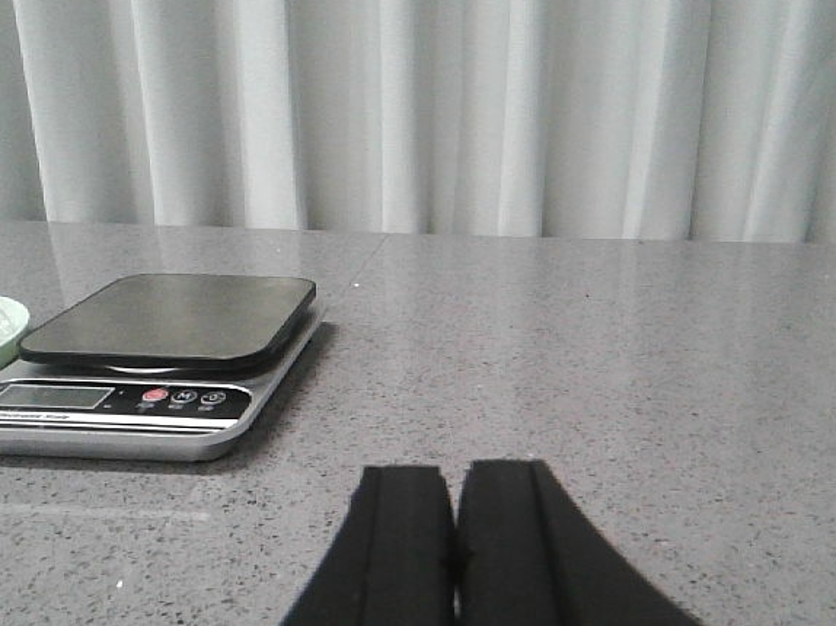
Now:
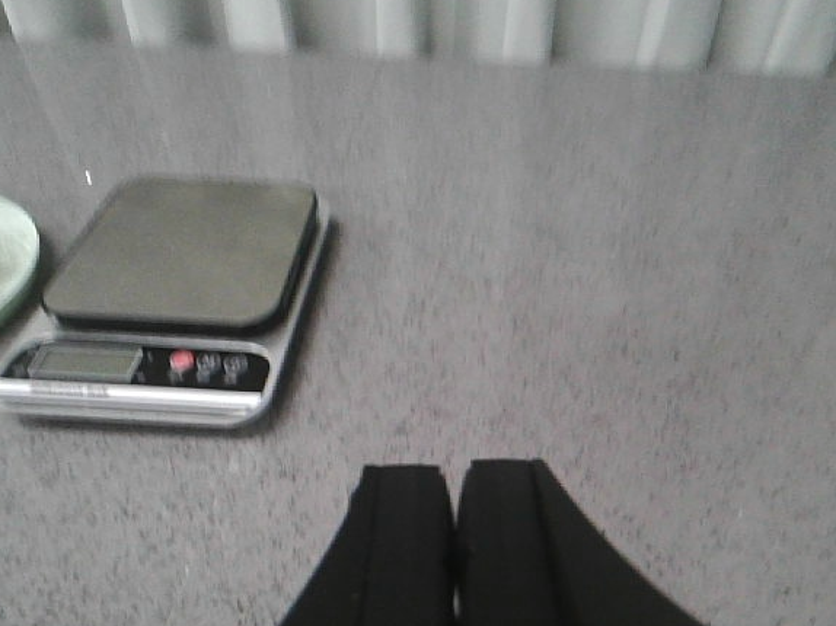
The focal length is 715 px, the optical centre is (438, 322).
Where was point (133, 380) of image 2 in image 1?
[98, 408]
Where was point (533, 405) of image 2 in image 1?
[541, 449]
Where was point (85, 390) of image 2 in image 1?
[43, 416]
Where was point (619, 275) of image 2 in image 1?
[625, 359]
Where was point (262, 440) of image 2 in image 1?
[232, 475]
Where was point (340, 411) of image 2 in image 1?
[323, 452]
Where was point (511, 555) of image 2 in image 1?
on the gripper
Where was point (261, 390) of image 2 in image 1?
[238, 418]
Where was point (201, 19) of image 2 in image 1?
[223, 210]
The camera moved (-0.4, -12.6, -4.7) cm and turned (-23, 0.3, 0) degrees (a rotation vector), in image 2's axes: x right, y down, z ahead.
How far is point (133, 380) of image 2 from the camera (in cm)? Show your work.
In image 1: (98, 408)
Lens distortion: small
Without the rotation = (98, 408) rotated by (23, -0.3, 0) degrees = (82, 115)
Disparity in y = 115 - 380 = -265 px
Pixels from centre = 115 - 322 = -207 px
Depth = (focal length * move down - pixels from centre * move ahead) / disparity = (715 * (-12.6) - (-207) * (-4.7)) / (-265) = (-9009 - 972.9) / (-265) = -9981.9 / (-265) = 37.7 cm
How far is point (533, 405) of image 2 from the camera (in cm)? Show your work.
In image 1: (541, 449)
Lens distortion: small
Without the rotation = (541, 449) rotated by (23, -0.3, 0) degrees = (538, 158)
Disparity in y = 158 - 405 = -247 px
Pixels from centre = 158 - 322 = -164 px
Depth = (focal length * move down - pixels from centre * move ahead) / disparity = (715 * (-12.6) - (-164) * (-4.7)) / (-247) = (-9009 - 770.8) / (-247) = -9779.8 / (-247) = 39.6 cm
